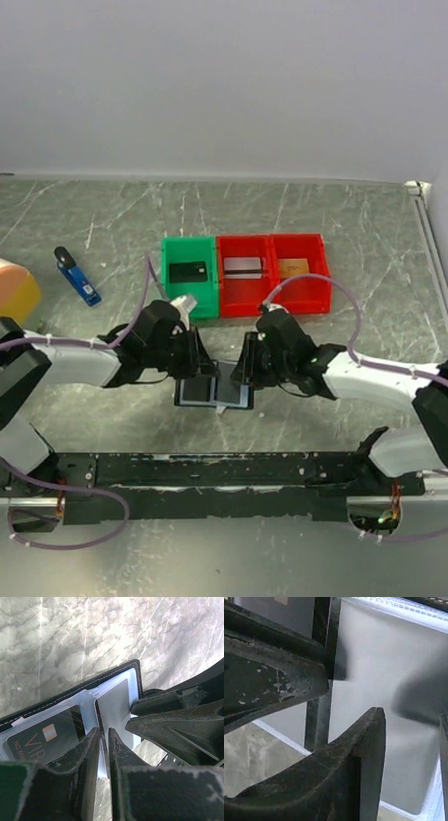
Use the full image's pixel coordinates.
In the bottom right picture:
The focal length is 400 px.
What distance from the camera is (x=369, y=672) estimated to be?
0.163 meters

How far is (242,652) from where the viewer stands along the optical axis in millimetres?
141

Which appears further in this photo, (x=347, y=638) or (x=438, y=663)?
(x=347, y=638)

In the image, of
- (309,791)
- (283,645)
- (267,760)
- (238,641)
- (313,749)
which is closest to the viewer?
(309,791)

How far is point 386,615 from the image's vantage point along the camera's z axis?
149mm

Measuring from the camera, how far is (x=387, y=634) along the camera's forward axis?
0.151 meters

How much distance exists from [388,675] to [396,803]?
0.060m

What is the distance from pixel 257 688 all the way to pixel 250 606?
0.067m

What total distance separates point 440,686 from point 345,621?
48 millimetres

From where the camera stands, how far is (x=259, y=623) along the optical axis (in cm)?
15.6

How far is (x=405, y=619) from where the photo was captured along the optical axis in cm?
14.4

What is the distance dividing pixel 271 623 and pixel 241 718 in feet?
0.124

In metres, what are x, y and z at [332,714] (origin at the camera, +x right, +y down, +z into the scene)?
(-0.001, 0.002, 0.187)

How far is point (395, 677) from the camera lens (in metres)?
0.155

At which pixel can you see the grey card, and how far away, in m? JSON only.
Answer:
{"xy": [395, 666], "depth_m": 0.154}

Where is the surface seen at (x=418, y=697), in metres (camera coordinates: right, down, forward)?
(0.031, -0.004, 0.152)

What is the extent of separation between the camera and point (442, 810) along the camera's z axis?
0.165 metres

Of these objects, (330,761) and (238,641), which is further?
(238,641)
